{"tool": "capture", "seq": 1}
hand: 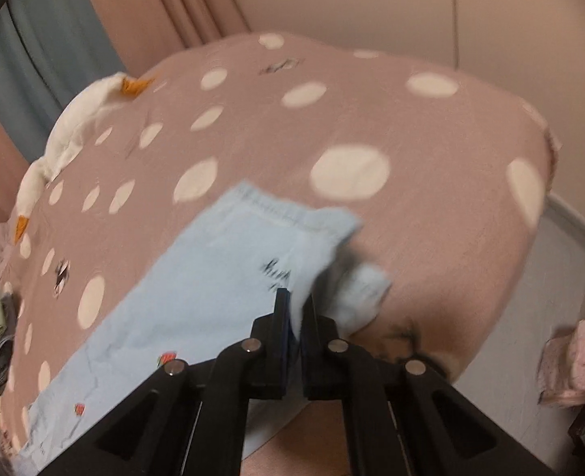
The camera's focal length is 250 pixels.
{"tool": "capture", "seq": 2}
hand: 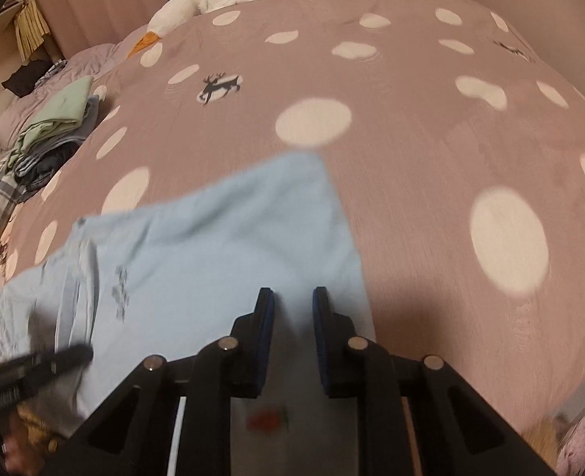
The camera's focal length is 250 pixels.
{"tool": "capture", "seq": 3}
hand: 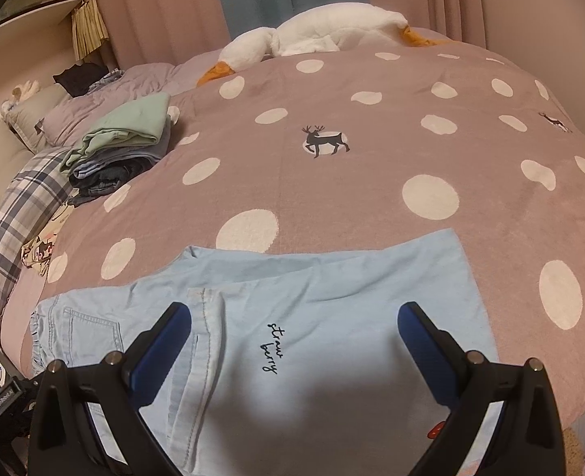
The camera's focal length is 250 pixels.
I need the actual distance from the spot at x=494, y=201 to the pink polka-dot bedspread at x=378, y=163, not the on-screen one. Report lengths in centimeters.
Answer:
15.3
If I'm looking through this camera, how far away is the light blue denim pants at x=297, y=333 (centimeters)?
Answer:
16.9
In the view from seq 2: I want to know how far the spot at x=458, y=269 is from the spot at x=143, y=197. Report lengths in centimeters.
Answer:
25.3
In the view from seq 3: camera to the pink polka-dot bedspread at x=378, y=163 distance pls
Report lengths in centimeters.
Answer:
29.2
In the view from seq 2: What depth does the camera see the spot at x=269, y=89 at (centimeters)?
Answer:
25.0
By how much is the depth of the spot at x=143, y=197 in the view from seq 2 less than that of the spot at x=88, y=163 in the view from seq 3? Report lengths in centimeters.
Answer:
17.3
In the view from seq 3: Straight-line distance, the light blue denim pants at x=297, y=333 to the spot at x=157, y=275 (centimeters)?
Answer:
15.1
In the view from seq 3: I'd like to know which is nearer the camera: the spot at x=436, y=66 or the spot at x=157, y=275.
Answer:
spot at x=157, y=275
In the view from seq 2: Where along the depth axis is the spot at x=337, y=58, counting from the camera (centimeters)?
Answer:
26.6
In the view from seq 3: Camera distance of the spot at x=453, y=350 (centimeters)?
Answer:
6.8
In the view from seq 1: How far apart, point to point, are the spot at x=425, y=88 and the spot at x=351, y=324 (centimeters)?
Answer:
30.2
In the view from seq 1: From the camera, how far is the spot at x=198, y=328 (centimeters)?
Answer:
15.5
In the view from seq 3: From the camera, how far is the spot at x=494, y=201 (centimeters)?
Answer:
20.9
